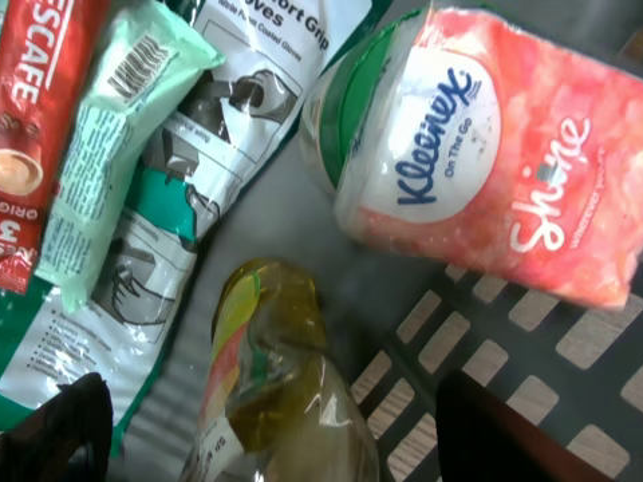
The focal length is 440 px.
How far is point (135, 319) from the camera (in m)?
0.19
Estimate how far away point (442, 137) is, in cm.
9.1
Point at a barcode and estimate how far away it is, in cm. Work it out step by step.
Pixel: (138, 68)
Edge pixels: (119, 93), (158, 45)
Size in the image = sqrt((158 - 119)**2 + (93 - 45)**2) = 62 px
Real size ~ 2.3 cm
Distance from the camera = focal length * real size / size in the image = 440 * 2.3 / 62 = 16.3 cm
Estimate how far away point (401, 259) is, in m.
0.21
